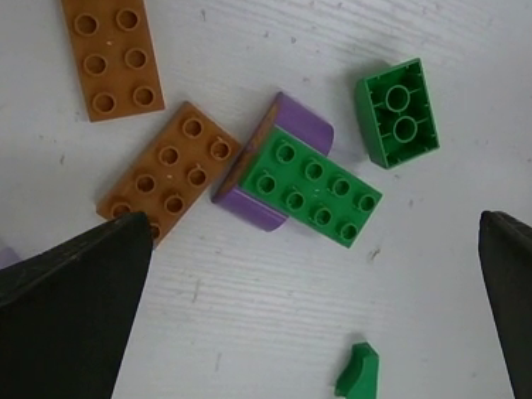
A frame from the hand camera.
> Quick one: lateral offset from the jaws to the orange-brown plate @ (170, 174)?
6.6 centimetres left
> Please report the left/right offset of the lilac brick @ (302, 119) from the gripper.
0.8 centimetres left
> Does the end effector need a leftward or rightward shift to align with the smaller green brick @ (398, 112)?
Right
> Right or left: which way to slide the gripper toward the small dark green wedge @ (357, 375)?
Right
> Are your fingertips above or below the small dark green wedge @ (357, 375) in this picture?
Above
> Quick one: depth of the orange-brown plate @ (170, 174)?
Approximately 24.8 centimetres
